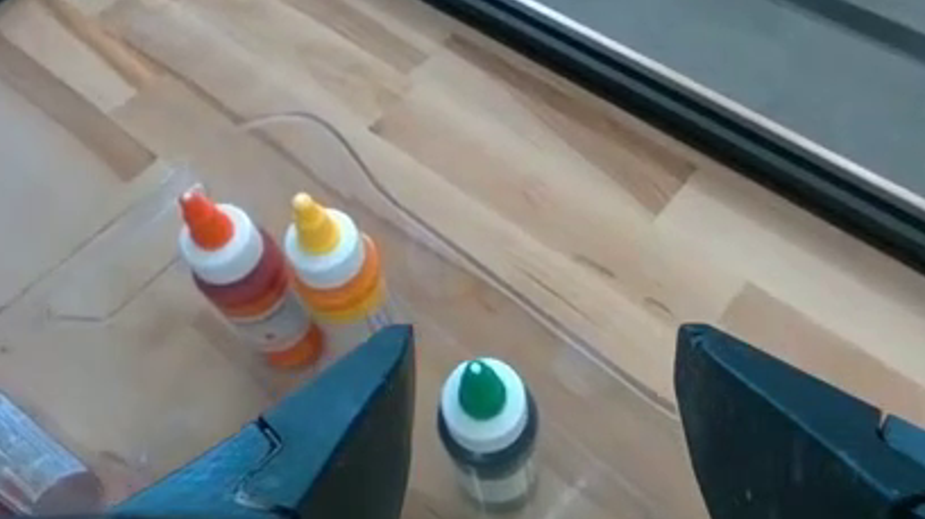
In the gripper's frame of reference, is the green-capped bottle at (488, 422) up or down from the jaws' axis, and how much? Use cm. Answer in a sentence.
The TCP, moving up or down in the gripper's frame to center on the green-capped bottle at (488, 422), needs to go 7.7 centimeters down.
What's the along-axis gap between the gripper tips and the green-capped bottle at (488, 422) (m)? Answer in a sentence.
Along the tool axis, the green-capped bottle at (488, 422) sits beyond the tool tip by 0.099 meters.
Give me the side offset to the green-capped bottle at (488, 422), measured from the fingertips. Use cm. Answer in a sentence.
The side offset from the fingertips to the green-capped bottle at (488, 422) works out to 1.2 centimeters left.
